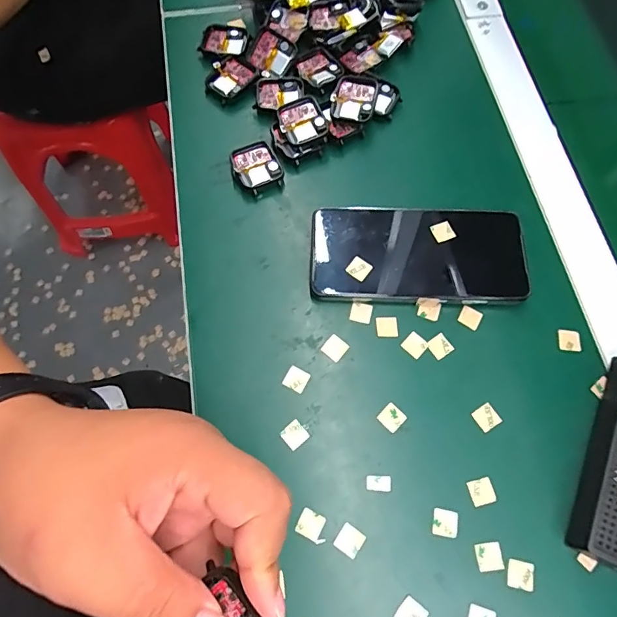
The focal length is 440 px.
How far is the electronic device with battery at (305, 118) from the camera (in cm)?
38.2
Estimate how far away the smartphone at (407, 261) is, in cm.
34.6
